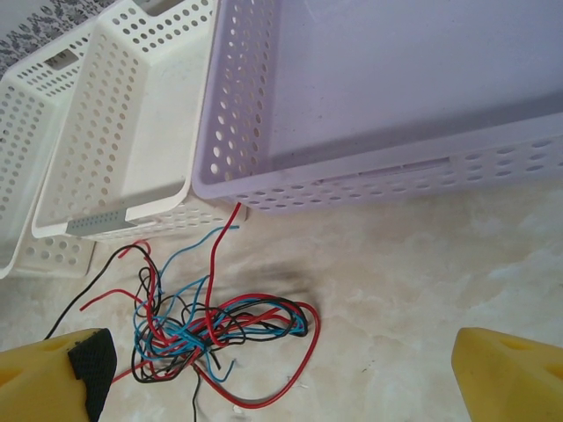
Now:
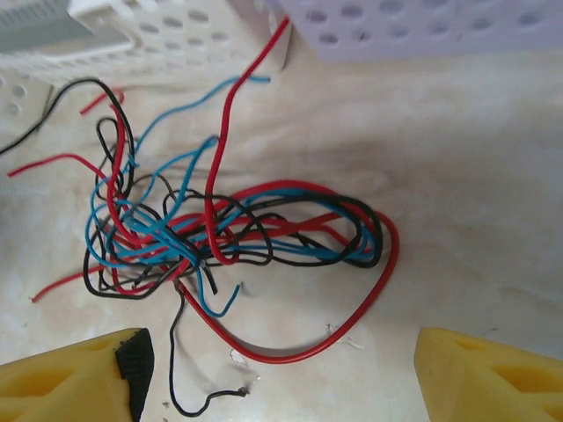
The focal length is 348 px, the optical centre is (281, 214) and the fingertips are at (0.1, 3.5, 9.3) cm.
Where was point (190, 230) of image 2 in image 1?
[199, 329]
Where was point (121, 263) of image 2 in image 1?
[158, 357]
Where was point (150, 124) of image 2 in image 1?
[168, 260]
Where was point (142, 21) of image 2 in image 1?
[161, 214]
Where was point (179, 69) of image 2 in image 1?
[183, 227]
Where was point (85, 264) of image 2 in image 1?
[132, 363]
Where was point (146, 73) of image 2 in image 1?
[163, 231]
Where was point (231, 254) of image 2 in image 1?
[224, 340]
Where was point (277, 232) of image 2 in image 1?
[248, 323]
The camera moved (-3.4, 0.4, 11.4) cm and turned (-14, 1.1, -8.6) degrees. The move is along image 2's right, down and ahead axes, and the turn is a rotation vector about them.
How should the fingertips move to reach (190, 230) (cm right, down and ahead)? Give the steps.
Match in image 1: (199, 329)
Lens distortion: small
With the camera's turn undone = (199, 329) rotated by (14, -1.1, 8.6) degrees = (186, 227)
Disparity in x = 186 − 190 = -4 px, too small to triangulate
Depth ≈ 16.1 cm
Right of the camera = (x − centre x) × depth / focal length = (190 − 281) × 16.1 / 348 = -4.2 cm
Down from the camera = (y − centre y) × depth / focal length = (230 − 214) × 16.1 / 348 = 0.7 cm
Offset = (right, down, depth) − fingertips = (-4.2, 0.7, 16.1) − (0.1, 3.5, 9.3) = (-4.3, -2.8, 6.8) cm
Between the fingers? no
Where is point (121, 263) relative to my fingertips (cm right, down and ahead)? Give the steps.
Match in image 1: (158, 357)
Lens distortion: small, but the point shifts too little to triangulate reliably
Depth ≈ 18.9 cm
Right of the camera = (x − centre x) × depth / focal length = (121 − 281) × 18.9 / 348 = -8.7 cm
Down from the camera = (y − centre y) × depth / focal length = (263 − 214) × 18.9 / 348 = 2.7 cm
Offset = (right, down, depth) − fingertips = (-8.7, 2.7, 18.9) − (0.1, 3.5, 9.3) = (-8.8, -0.8, 9.6) cm
Between the fingers? no
